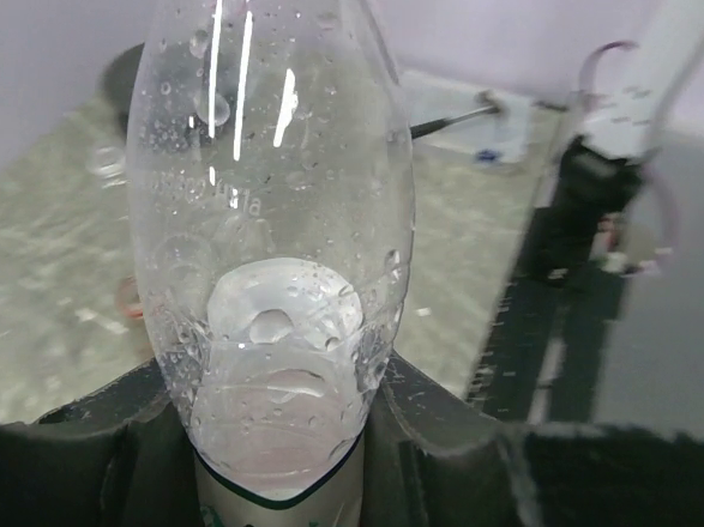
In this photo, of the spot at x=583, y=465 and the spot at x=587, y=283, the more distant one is the spot at x=587, y=283.
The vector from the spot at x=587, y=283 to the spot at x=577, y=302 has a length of 1.3 inches.
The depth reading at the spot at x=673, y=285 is 24.7 inches.
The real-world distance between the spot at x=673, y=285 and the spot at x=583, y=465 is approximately 27.3 inches.
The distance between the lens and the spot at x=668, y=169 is 29.2 inches.
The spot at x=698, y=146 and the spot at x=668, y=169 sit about 3.0 inches from each other.
